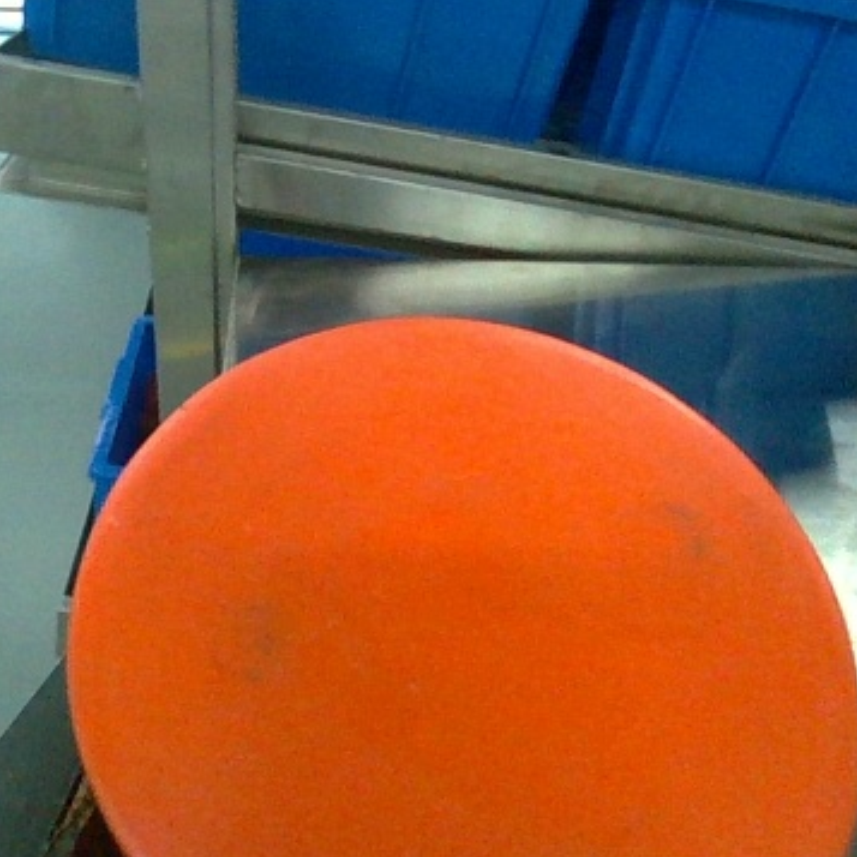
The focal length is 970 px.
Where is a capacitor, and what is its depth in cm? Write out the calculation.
Position in the image: (474, 622)
Endpoints: (68, 637), (848, 637)
Size in the image = 848 - 68 = 780 px
Actual size ≈ 5.3 cm
Distance from the camera = focal length × actual size / size in the image = 970 × 5.3 / 780 = 6.6 cm
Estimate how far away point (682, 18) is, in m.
0.724
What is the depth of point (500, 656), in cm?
6.2
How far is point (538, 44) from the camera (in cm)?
78.2
